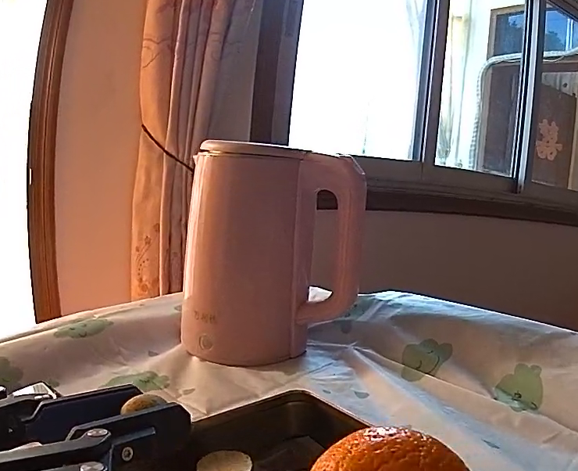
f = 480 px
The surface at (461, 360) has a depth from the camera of 0.41 m.
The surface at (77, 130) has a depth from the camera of 1.02 m.
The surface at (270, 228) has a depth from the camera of 0.45 m.
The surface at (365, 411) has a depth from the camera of 0.36 m.
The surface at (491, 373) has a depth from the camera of 0.39 m.
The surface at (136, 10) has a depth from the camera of 1.02 m.
